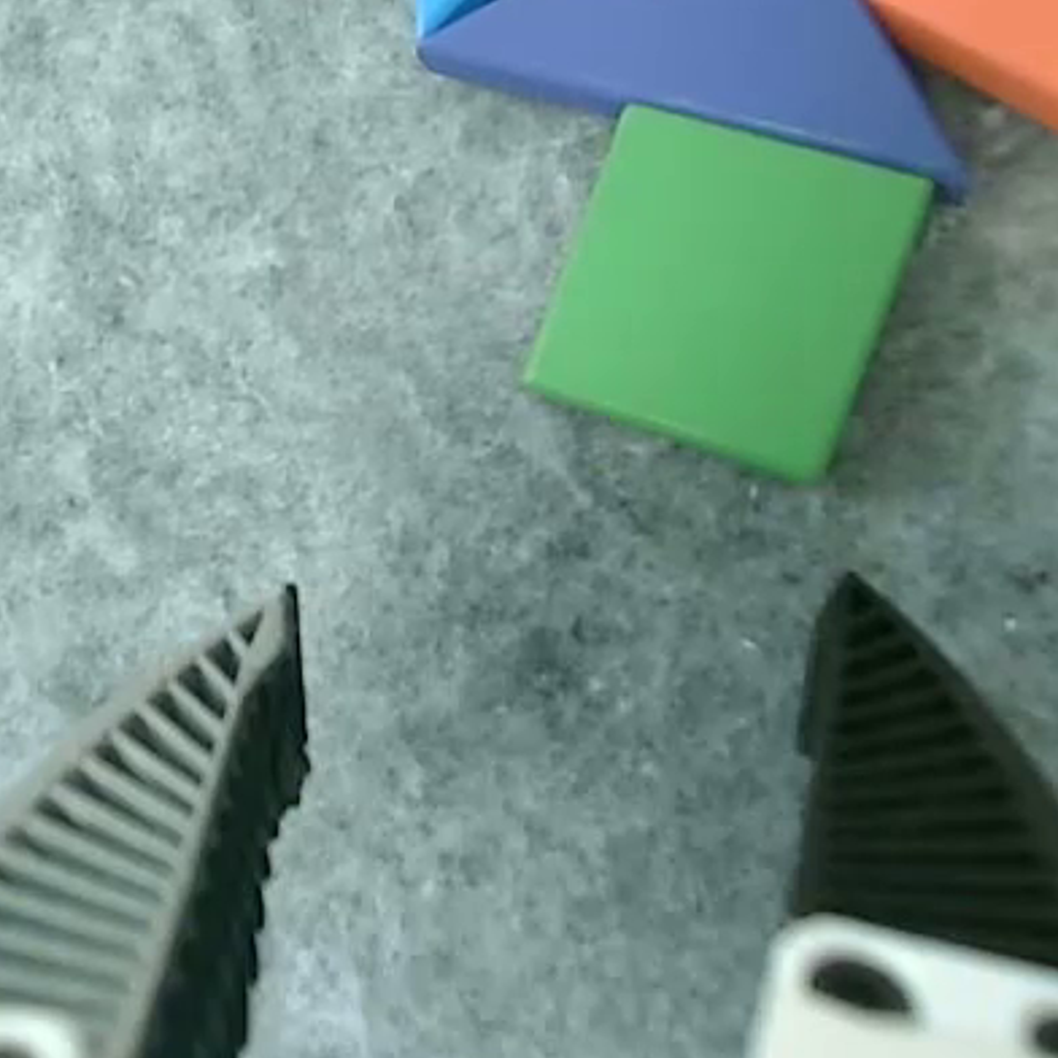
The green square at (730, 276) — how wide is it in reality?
3.0 centimeters
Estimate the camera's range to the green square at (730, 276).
12.2 centimeters
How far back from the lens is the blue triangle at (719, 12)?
12.6 centimeters
